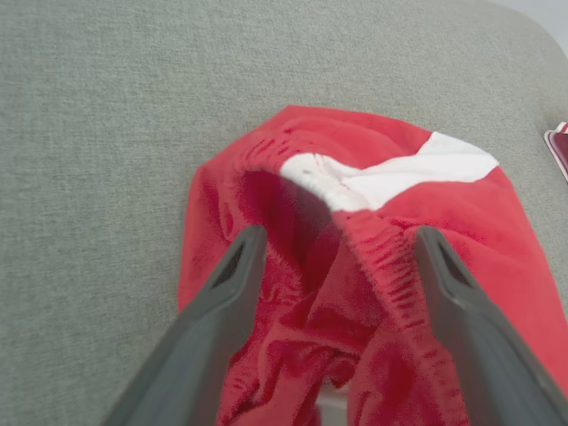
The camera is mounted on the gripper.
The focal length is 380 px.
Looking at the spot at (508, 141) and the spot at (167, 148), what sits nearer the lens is the spot at (167, 148).
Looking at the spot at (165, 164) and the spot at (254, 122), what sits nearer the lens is the spot at (165, 164).
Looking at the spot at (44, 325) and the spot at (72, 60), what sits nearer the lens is the spot at (44, 325).
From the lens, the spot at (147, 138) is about 17 centimeters away.
